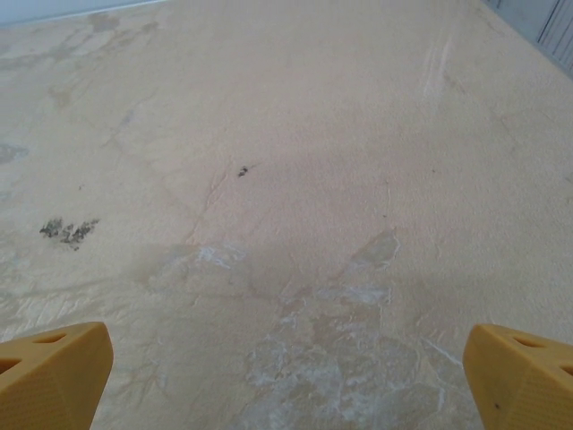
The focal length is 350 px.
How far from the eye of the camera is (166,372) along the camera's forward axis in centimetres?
14.3

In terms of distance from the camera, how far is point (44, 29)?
333 mm

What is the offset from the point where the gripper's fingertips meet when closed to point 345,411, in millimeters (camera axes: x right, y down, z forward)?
(22, 40, 37)

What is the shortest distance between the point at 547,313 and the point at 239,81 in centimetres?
22.7

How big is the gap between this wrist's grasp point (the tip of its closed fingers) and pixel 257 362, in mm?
57

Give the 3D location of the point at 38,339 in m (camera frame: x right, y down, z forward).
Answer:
(-0.057, 0.029, 0.081)

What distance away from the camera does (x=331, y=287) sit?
15.9cm

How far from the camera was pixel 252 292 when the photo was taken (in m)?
0.161

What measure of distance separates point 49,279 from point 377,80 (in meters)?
0.232

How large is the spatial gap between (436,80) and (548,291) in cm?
15.4

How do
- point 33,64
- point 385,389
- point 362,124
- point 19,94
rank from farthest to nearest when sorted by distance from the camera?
1. point 33,64
2. point 19,94
3. point 362,124
4. point 385,389

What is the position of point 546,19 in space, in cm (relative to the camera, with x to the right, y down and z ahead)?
(20.3, -14.9, 27.1)

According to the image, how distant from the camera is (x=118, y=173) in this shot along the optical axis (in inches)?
8.37

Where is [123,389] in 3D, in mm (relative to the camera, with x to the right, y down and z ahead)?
(-65, 71, 141)

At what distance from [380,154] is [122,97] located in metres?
0.190

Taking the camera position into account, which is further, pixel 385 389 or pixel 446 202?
pixel 446 202

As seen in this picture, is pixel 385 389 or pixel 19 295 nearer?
pixel 385 389

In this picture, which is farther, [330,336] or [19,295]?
[19,295]

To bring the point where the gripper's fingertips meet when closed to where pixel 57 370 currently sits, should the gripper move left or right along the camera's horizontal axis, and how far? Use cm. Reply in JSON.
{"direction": "left", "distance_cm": 4.9}

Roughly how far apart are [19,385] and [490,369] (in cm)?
9.9

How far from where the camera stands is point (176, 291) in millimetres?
164

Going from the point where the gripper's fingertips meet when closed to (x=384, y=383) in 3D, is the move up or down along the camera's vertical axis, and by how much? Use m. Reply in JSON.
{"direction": "down", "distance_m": 0.032}

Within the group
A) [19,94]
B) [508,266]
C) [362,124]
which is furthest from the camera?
[19,94]

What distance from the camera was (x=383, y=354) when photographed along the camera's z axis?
14.1 cm

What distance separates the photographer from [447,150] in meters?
0.202

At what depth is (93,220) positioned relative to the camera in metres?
0.193

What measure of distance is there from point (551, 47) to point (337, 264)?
0.785ft
